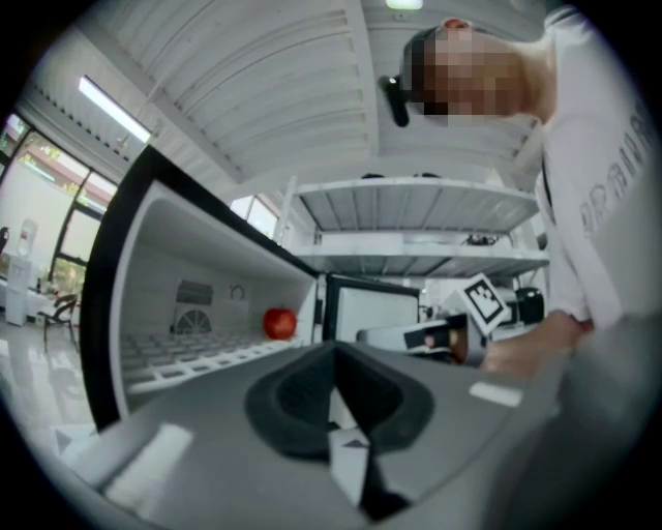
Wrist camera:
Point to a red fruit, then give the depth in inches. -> (279,323), 12.0 inches
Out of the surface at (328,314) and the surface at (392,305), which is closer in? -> The surface at (328,314) is closer.
